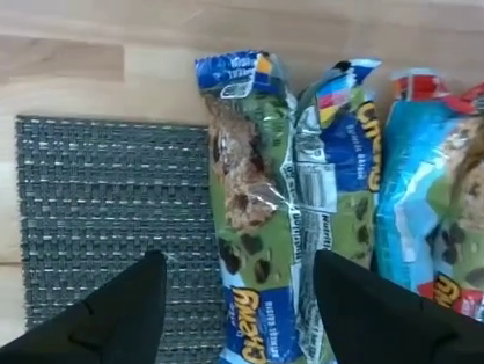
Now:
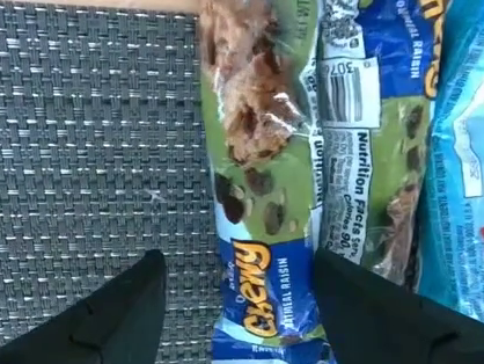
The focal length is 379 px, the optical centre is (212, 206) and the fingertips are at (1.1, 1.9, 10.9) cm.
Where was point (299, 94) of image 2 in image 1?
[279, 182]
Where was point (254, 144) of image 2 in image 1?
[246, 216]
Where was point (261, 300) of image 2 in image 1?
[254, 334]
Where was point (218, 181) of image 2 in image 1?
[220, 243]
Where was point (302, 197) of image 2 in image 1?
[284, 255]
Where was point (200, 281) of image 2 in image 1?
[203, 324]
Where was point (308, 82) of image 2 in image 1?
[287, 171]
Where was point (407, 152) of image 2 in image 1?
[357, 230]
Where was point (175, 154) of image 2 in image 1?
[187, 226]
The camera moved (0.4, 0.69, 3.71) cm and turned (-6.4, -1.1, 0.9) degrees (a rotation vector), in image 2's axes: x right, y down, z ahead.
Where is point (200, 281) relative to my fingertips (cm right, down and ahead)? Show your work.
Match in image 1: (203, 324)
Lens distortion: small
With the camera's turn undone = (203, 324) rotated by (6.4, 1.1, -0.9) degrees = (212, 279)
Parallax in x = 212 - 200 = 12 px
Pixels from centre = 212 - 212 = 0 px
Depth = (focal length * move right - pixels from centre * move ahead) / parallax = (379 * 0.4 - 0 * 3.71) / 12 = (151.6 - 0) / 12 = 151.6 / 12 = 12.6 cm
Right of the camera = (x - centre x) * depth / focal length = (200 - 212) * 12.6 / 379 = -0.4 cm
Down from the camera = (y - centre y) * depth / focal length = (281 - 206) * 12.6 / 379 = 2.5 cm
Offset = (right, down, depth) - fingertips = (-0.4, 2.5, 12.6) - (1.1, 1.9, 10.9) = (-1.5, 0.6, 1.7) cm
Between the fingers? maybe
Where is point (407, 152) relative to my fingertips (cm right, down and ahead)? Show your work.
Match in image 1: (357, 230)
Lens distortion: small
With the camera's turn undone = (357, 230) rotated by (6.4, 1.1, -0.9) degrees = (365, 185)
Parallax in x = 365 - 407 = -42 px
Pixels from centre = 365 - 212 = 153 px
Depth = (focal length * move right - pixels from centre * move ahead) / parallax = (379 * 0.4 - 153 * 3.71) / (-42) = (151.6 - 567.63) / (-42) = -416.03 / (-42) = 9.9 cm
Right of the camera = (x - centre x) * depth / focal length = (407 - 212) * 9.9 / 379 = 5.1 cm
Down from the camera = (y - centre y) * depth / focal length = (152 - 206) * 9.9 / 379 = -1.4 cm
Offset = (right, down, depth) - fingertips = (5.1, -1.4, 9.9) - (1.1, 1.9, 10.9) = (4.0, -3.3, -1.0) cm
Between the fingers? no
